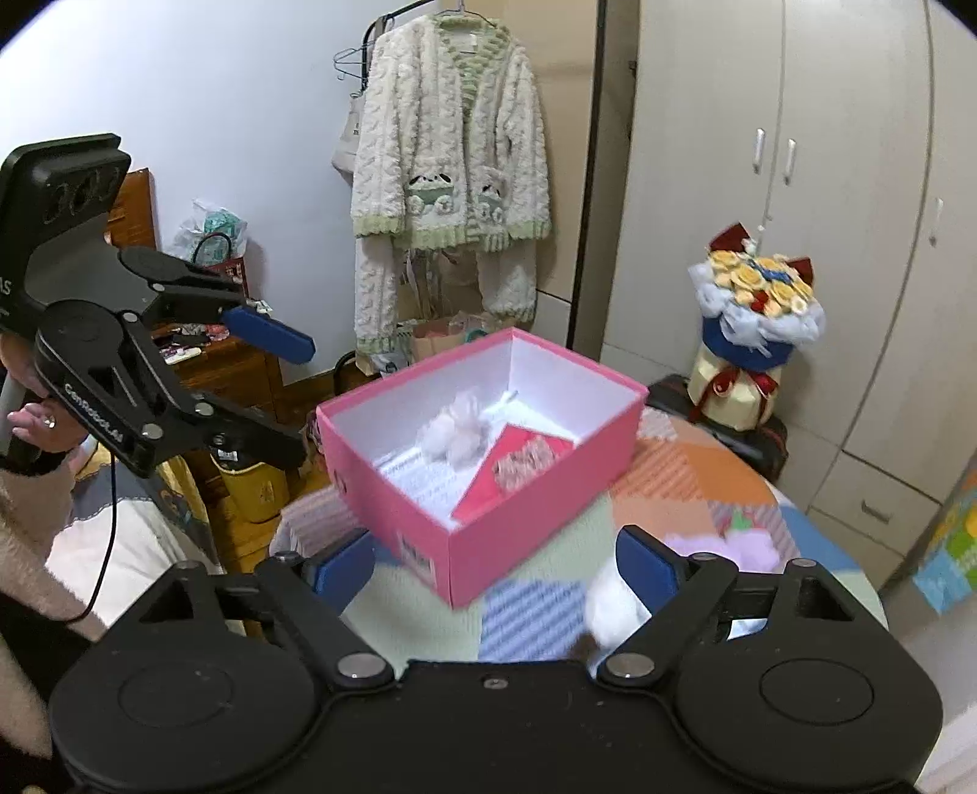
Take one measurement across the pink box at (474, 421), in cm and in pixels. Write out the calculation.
Physical size: about 23.6 cm
Edge pixels: (422, 361), (564, 525)
Apparent size = sqrt((564 - 422)^2 + (525 - 361)^2) = 217 px
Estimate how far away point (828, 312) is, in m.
0.784
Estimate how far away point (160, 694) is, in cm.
4.1
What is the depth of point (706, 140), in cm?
79.3
